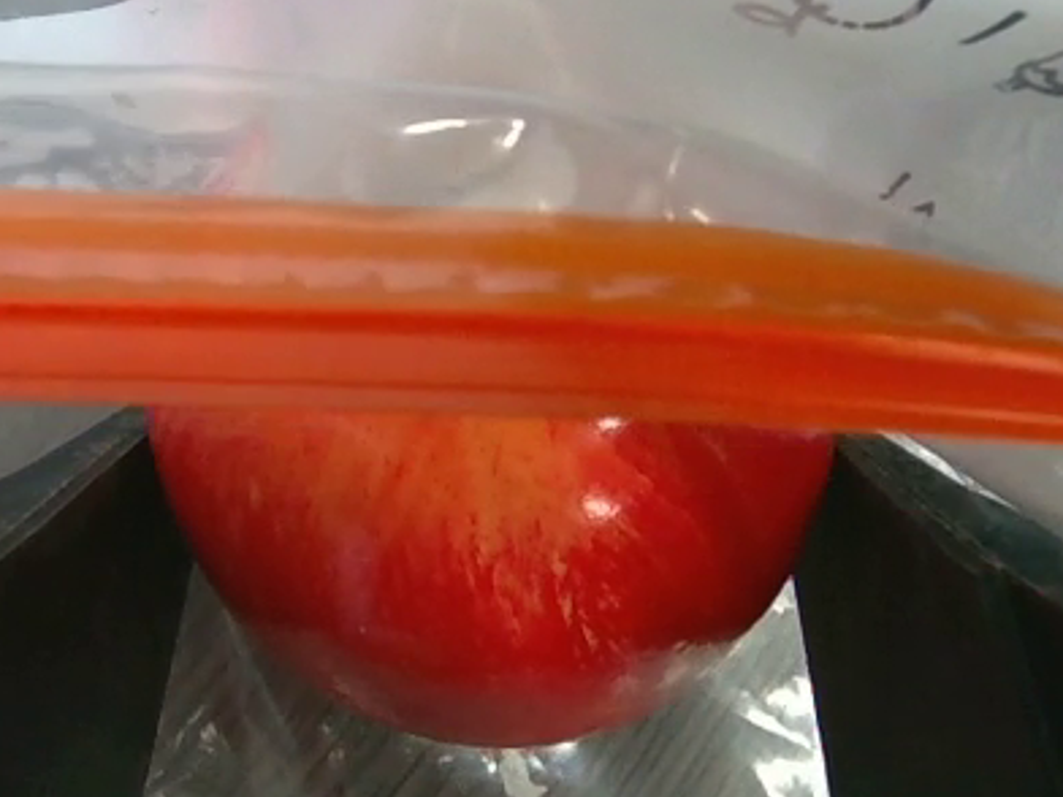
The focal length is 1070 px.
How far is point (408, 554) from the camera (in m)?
0.087
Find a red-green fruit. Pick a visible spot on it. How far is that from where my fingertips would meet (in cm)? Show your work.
Where the fingertips would meet: at (486, 418), depth ~ 14.9 cm
Red-green fruit: at (481, 578), depth ~ 8.6 cm
Ahead = object depth - fingertip depth = 8.6 - 14.9 = -6.3 cm
Right of the fingertips ~ 0.0 cm
Down from the fingertips ~ 0.6 cm
Distance = sqrt(ahead**2 + right**2 + down**2) = sqrt((-6.3)**2 + 0.0**2 + 0.6**2) = 6.3 cm
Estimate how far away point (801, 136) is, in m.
0.080
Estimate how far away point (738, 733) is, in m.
0.163
